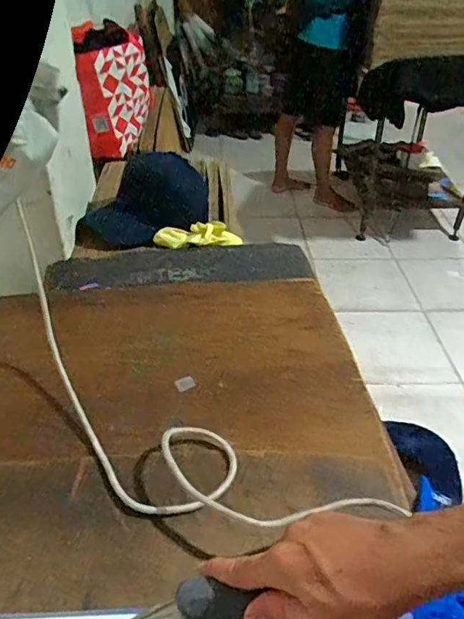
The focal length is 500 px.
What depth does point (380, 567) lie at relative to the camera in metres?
0.309

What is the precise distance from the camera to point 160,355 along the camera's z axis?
2.296 feet

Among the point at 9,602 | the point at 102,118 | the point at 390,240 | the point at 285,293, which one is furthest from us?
the point at 390,240

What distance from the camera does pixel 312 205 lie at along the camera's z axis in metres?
2.895

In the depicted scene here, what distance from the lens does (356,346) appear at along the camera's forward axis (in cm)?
187.7

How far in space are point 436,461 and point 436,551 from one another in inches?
47.27

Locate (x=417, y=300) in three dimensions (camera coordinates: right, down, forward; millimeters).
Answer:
(780, -38, 2107)

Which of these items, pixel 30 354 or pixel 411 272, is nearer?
pixel 30 354

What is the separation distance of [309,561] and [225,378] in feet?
1.170

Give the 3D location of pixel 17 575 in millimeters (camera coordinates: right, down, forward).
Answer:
(-204, 253, 475)

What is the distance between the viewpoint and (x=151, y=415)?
623mm

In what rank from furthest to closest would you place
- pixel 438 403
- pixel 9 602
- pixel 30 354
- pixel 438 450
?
pixel 438 403
pixel 438 450
pixel 30 354
pixel 9 602

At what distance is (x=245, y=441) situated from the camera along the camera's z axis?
0.592m

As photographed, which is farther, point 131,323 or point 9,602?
point 131,323

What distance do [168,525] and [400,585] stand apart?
0.270m

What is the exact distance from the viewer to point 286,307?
0.766m

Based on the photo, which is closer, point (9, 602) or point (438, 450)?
point (9, 602)

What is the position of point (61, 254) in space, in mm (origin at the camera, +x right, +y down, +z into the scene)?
(-297, -95, 871)

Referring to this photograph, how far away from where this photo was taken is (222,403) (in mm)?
640

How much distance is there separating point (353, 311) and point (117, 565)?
1.773 m

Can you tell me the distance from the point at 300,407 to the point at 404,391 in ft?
3.873

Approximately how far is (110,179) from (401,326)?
4.404ft

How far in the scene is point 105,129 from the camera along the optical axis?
1.255m
